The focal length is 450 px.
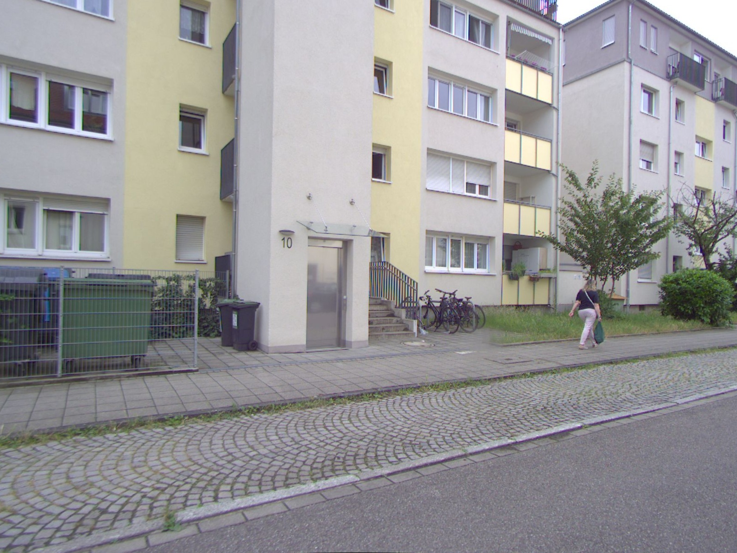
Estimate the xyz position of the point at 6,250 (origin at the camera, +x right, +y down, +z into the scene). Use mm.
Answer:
(-8091, -565, 10013)

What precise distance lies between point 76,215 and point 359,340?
24.2ft

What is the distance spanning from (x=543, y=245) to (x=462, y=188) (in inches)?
197

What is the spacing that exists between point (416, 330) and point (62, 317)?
26.9 feet

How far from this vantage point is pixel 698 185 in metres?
26.8

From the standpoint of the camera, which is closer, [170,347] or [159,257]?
[170,347]

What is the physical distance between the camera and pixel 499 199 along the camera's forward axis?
1790 centimetres

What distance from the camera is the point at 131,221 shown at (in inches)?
436

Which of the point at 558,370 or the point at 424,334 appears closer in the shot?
the point at 558,370

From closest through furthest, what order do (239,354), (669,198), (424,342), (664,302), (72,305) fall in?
(72,305), (239,354), (424,342), (664,302), (669,198)

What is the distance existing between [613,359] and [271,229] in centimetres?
745

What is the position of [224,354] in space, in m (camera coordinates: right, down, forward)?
(-2.61, 1.36, 8.16)

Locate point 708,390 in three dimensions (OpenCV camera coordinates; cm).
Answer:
(520, 167, 701)

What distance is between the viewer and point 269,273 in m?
8.76

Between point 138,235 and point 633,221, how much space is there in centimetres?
1588

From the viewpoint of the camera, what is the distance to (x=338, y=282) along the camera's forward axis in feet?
32.7

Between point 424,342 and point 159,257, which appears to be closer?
point 424,342

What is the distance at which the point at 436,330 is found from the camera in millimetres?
12457

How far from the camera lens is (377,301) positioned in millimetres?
12791

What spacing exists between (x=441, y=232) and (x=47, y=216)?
1197 cm

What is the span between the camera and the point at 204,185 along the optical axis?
12.0 meters

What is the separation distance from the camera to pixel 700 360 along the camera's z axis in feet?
31.6

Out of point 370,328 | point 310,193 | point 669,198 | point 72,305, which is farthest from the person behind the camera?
point 669,198
